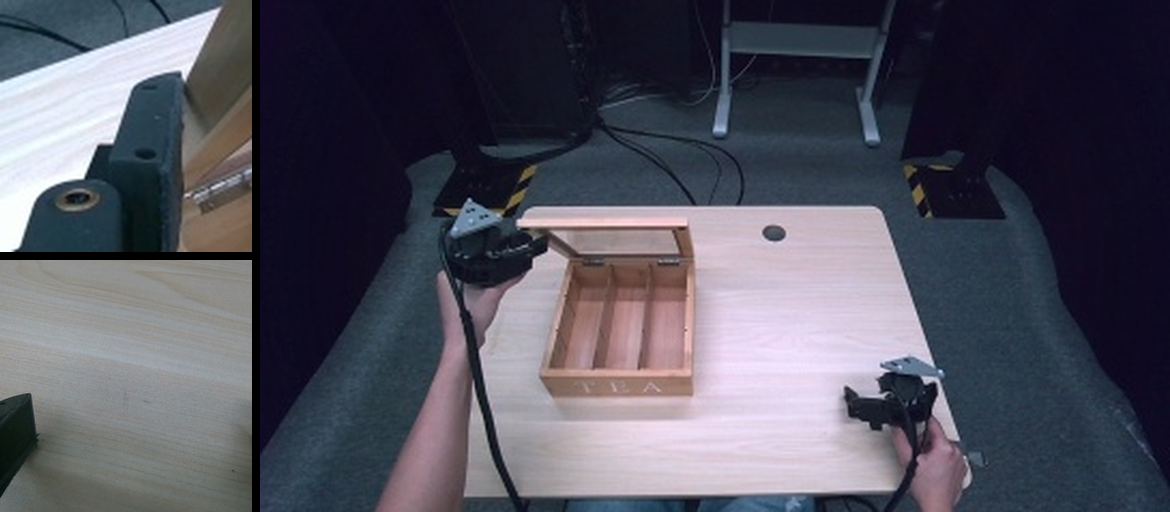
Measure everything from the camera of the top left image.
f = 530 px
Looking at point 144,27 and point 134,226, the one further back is point 144,27.
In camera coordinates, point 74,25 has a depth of one thousand five hundred fifty-one millimetres.
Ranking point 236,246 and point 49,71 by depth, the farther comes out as point 49,71.
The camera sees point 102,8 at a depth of one thousand five hundred eighty-eight millimetres.
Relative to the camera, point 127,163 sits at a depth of seventy-seven millimetres.
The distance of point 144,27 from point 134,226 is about one thousand four hundred fifty-seven millimetres.
